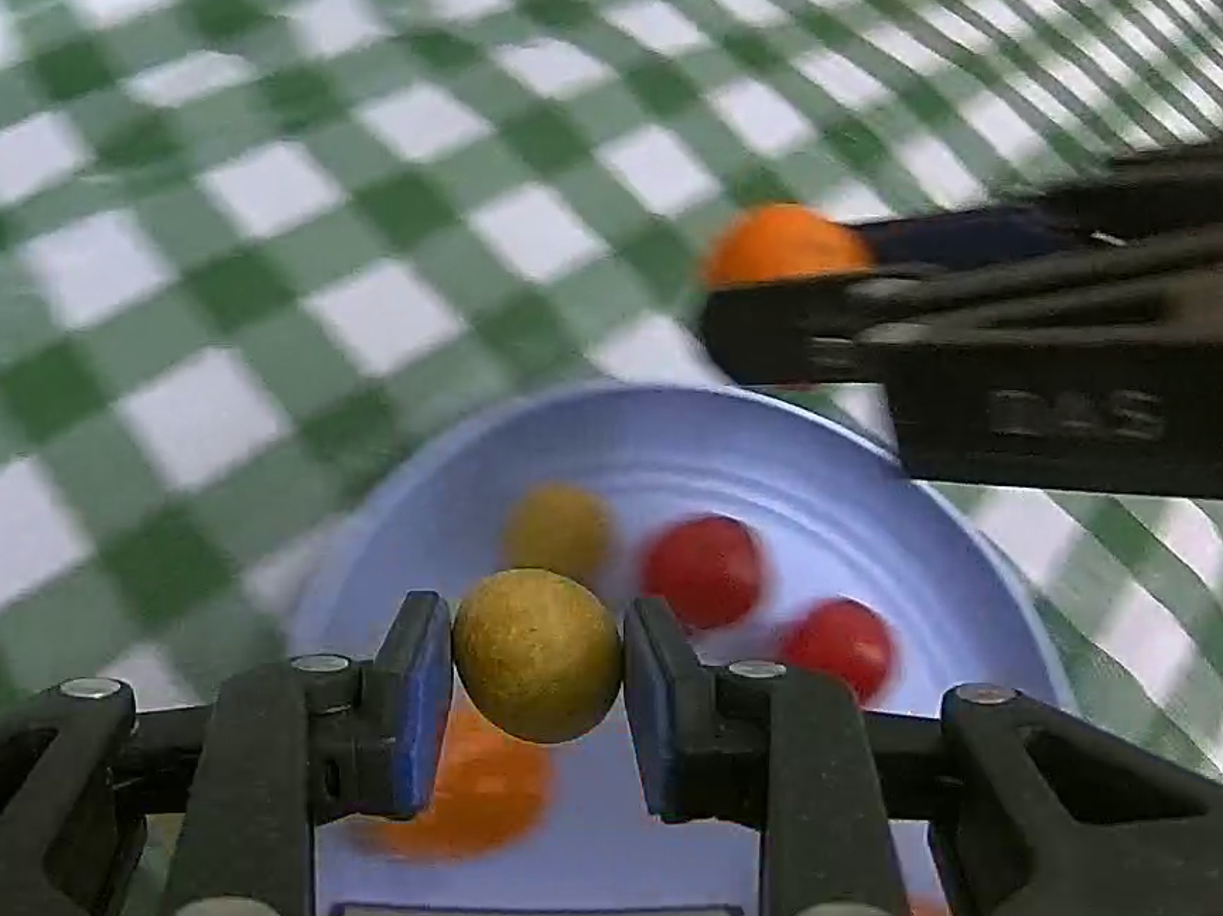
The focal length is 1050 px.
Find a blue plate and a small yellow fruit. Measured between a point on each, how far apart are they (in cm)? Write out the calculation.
Blue plate: pixel (834, 509), depth ≈ 27.9 cm
Small yellow fruit: pixel (536, 643), depth ≈ 13.4 cm
Offset in the image plane ≈ 8.1 cm
Depth offset = 27.9 − 13.4 = 14.5 cm
Total distance = √(offset in the image plane² + depth offset²) = √(8.1² + 14.5²) = 16.6 cm
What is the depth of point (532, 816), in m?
0.210
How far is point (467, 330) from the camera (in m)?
0.296
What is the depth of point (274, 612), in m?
0.237
